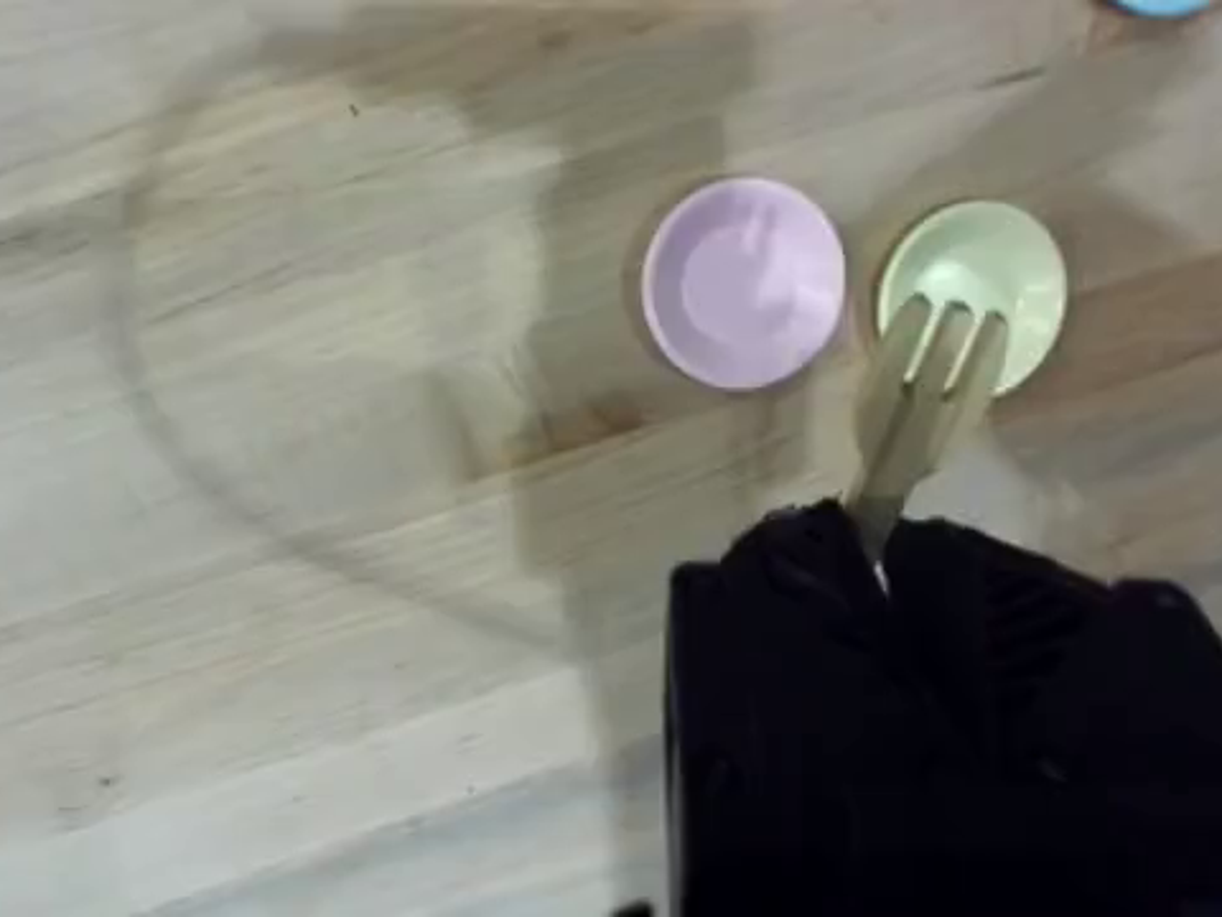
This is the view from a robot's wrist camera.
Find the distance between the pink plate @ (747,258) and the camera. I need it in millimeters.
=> approximately 353 mm
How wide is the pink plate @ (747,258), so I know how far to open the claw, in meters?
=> approximately 0.079 m
